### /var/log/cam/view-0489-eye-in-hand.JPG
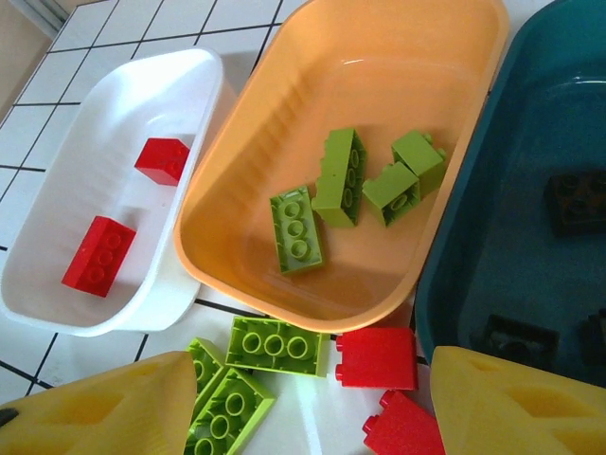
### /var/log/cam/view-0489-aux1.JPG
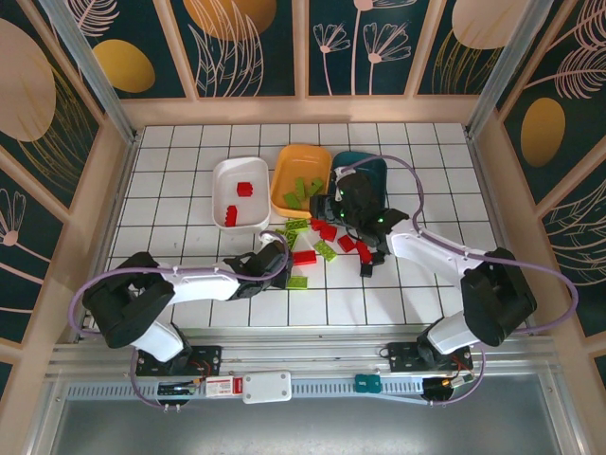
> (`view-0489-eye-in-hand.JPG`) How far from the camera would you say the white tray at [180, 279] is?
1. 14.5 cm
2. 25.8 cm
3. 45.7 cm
2
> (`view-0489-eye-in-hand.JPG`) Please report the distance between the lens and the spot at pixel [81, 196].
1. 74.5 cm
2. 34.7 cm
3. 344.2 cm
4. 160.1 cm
2
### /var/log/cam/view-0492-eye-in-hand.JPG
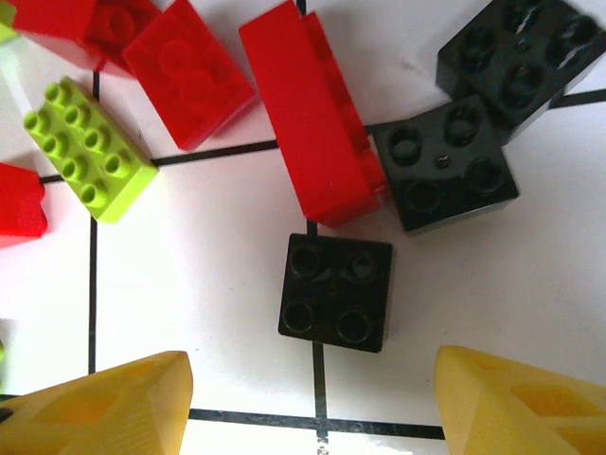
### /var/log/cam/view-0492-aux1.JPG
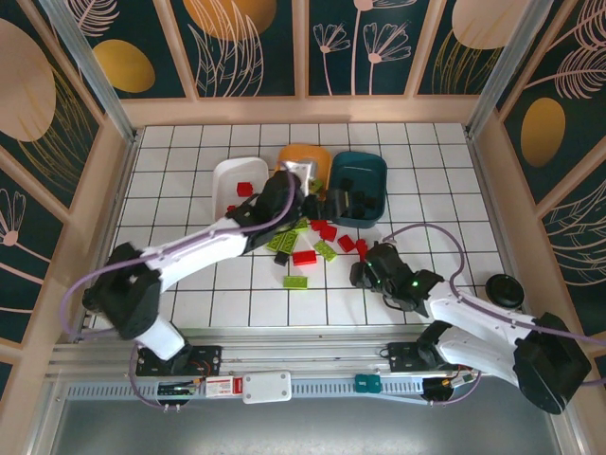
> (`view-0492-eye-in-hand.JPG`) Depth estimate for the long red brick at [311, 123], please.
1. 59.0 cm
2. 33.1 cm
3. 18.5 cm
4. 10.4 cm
4
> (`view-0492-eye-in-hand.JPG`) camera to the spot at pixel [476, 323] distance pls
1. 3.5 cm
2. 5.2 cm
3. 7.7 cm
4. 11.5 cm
4
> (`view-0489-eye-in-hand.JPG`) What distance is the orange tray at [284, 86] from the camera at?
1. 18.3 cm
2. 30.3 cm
2
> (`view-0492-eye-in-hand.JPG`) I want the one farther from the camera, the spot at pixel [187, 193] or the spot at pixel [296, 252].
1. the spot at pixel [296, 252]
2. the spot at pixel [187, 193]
2
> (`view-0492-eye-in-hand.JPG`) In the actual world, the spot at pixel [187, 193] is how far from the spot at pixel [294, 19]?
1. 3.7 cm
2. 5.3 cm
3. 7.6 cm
3
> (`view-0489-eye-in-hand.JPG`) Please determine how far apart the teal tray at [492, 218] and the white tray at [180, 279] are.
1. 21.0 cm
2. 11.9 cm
1
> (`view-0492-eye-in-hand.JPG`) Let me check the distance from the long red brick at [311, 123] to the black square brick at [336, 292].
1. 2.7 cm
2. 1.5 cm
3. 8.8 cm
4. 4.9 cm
4
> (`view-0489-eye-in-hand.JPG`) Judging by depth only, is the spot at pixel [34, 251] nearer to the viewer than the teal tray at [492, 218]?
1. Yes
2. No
2
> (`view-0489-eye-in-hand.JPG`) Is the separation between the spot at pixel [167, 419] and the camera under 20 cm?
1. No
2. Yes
2
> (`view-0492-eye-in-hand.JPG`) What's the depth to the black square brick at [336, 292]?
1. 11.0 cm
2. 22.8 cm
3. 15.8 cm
1
